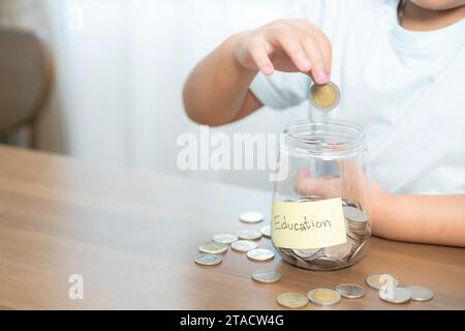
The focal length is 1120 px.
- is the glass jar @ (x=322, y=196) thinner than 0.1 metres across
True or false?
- True.
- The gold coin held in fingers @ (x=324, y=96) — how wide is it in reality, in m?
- 0.025 metres.
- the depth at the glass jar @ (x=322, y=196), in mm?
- 928 millimetres.
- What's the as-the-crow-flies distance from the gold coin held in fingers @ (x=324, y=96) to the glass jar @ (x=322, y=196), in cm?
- 8.6 centimetres.
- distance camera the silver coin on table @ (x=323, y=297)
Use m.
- 0.867 metres.
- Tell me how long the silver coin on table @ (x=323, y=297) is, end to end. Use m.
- 0.026 metres.
